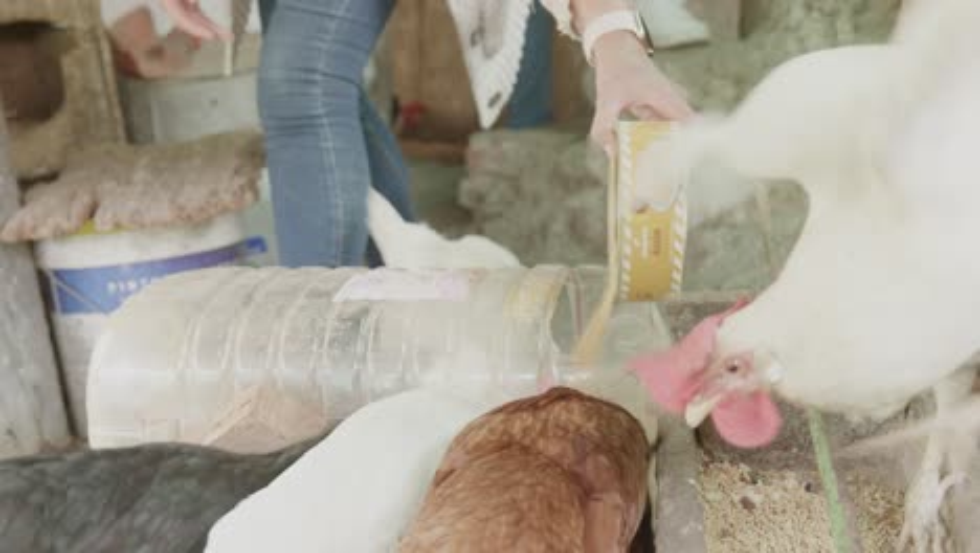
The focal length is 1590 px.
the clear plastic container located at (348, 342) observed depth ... 166.4cm
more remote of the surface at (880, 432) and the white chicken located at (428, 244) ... the white chicken located at (428, 244)
